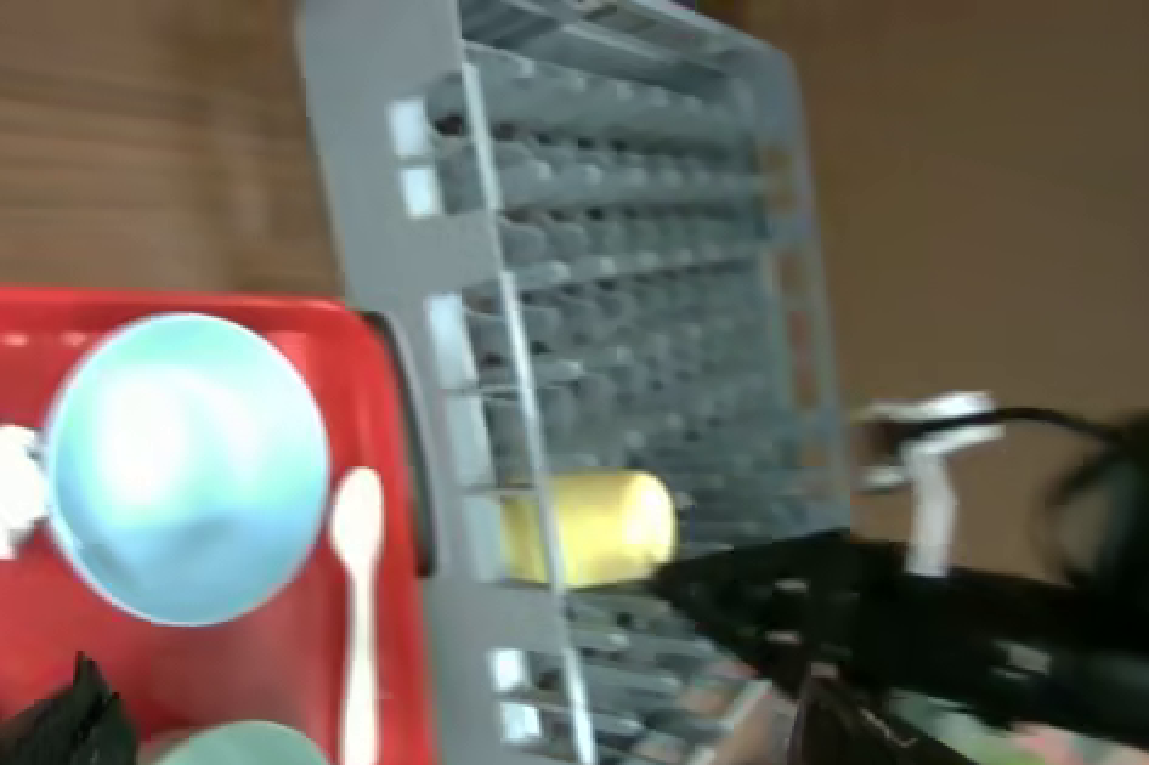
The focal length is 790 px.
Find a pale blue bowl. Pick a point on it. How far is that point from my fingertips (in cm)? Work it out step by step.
Where the fingertips would meet: at (455, 719), depth: about 9.5 cm
Pale blue bowl: at (188, 462), depth: about 34.5 cm
Forward = object depth - fingertip depth = 34.5 - 9.5 = 25.0 cm
Right of the fingertips: about -11.9 cm
Down from the fingertips: about -2.4 cm
Distance = sqrt(forward^2 + right^2 + down^2) = sqrt(25.0^2 + (-11.9)^2 + (-2.4)^2) = 27.8 cm
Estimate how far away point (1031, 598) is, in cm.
29.7
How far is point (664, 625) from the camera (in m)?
0.572
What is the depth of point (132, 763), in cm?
9.7
